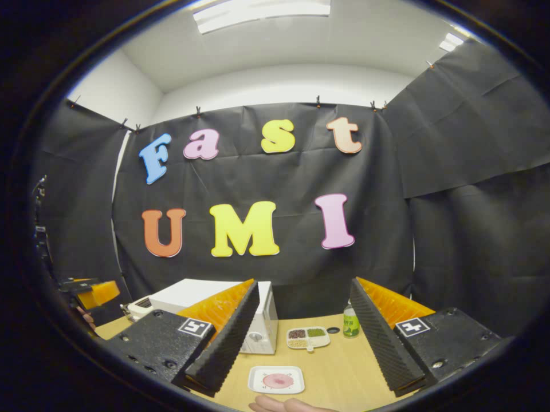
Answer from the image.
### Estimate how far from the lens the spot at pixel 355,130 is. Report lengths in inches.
~37.7 inches

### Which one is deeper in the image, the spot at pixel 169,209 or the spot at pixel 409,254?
the spot at pixel 169,209

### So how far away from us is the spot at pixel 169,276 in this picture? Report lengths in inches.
~35.7 inches

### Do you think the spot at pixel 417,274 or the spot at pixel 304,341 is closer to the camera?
the spot at pixel 304,341

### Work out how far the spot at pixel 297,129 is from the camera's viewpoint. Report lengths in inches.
~39.8 inches

